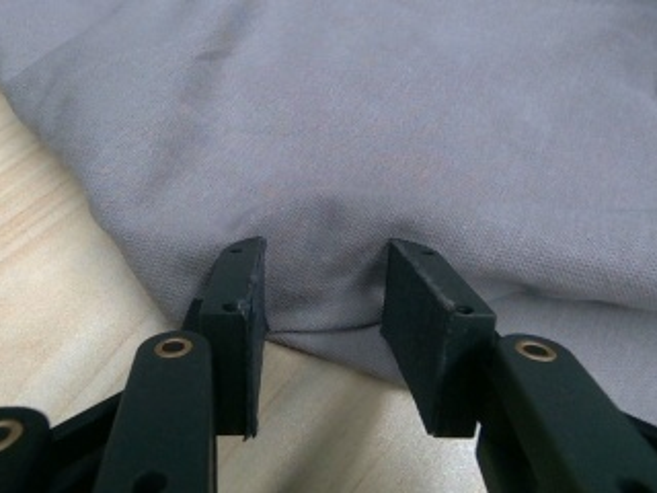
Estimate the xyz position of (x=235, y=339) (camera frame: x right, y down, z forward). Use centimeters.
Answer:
(-1.5, 1.5, 6.9)

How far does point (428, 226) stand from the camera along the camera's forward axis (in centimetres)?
10.2

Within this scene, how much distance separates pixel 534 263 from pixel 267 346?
60 mm

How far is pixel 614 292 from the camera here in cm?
10.0

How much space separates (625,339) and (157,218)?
0.10 m

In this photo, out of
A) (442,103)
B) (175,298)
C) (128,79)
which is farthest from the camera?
(442,103)

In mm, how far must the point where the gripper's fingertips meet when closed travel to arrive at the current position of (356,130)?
40

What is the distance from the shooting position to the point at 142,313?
0.346 ft

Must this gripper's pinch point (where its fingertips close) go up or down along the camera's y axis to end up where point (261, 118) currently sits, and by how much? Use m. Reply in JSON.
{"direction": "up", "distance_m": 0.042}

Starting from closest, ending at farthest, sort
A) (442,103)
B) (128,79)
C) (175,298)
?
1. (175,298)
2. (128,79)
3. (442,103)

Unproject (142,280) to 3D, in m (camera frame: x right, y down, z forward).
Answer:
(-0.040, 0.007, 0.092)

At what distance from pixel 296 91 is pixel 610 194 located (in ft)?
0.28

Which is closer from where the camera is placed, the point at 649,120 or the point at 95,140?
the point at 95,140

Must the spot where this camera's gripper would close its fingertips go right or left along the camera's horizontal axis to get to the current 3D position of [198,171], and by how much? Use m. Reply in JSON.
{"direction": "left", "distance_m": 0.029}

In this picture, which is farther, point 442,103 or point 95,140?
point 442,103

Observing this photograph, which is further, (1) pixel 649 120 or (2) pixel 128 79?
(1) pixel 649 120

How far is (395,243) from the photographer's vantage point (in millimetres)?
96

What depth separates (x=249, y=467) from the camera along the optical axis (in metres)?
0.10

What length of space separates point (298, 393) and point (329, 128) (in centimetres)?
6.8

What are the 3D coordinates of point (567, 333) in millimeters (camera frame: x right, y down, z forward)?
(52, 19, 102)

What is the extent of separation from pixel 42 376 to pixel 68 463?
51mm

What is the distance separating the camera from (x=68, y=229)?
0.382ft

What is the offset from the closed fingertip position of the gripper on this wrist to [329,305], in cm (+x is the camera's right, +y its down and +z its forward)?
(0.1, 0.5, -1.8)

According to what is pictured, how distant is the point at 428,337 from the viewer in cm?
7.8

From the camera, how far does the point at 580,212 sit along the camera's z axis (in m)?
0.11

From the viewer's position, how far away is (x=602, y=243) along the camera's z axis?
10.4 cm

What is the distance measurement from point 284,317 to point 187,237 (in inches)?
1.04
